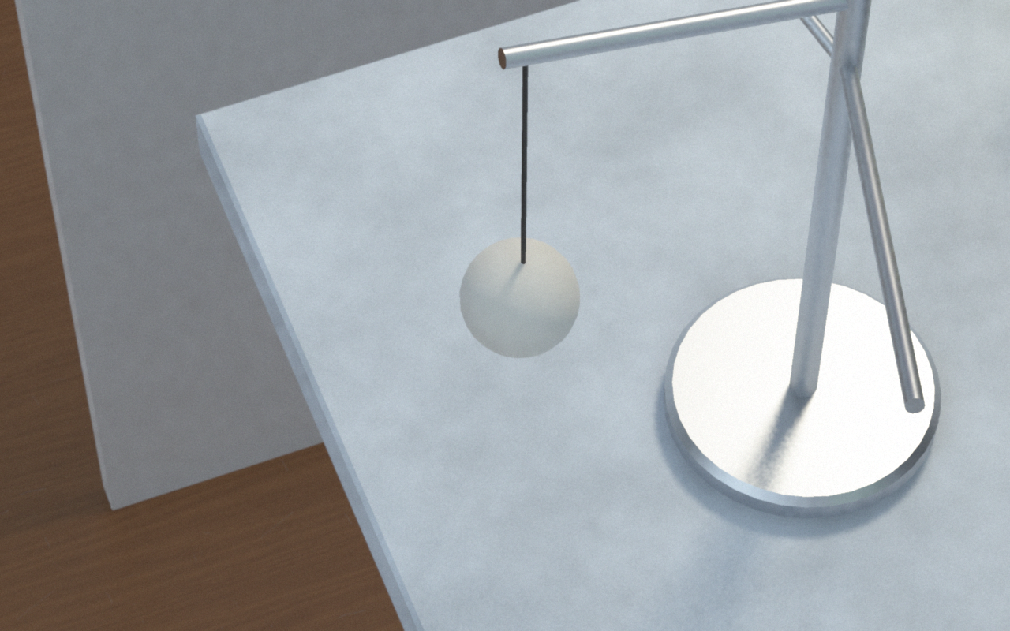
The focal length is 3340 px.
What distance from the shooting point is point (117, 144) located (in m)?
1.96

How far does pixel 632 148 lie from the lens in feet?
4.56

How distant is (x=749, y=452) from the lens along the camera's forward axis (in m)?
1.29

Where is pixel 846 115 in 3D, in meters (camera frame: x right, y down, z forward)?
(0.118, -0.069, 1.159)

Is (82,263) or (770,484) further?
(82,263)

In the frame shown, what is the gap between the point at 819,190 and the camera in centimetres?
119.7

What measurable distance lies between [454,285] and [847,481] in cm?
18.3

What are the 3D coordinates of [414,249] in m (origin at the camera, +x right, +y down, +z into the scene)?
(-0.037, -0.027, 1.361)

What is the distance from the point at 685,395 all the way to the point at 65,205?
76.1 cm

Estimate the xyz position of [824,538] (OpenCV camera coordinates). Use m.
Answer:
(0.123, 0.085, 1.283)

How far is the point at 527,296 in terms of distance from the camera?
1166 mm

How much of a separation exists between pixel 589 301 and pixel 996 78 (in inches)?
8.21

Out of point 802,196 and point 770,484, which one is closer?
point 770,484

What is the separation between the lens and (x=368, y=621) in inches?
87.07

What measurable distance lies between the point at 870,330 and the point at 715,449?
0.08 m

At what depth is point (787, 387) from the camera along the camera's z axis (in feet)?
4.28

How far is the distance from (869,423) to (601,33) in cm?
27.5

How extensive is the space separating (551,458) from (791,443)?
0.09m

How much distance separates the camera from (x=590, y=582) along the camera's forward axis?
127.1cm

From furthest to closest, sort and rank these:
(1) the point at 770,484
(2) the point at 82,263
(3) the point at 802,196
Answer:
(2) the point at 82,263 → (3) the point at 802,196 → (1) the point at 770,484

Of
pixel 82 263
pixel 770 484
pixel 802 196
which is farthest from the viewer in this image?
pixel 82 263

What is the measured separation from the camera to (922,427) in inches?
50.98
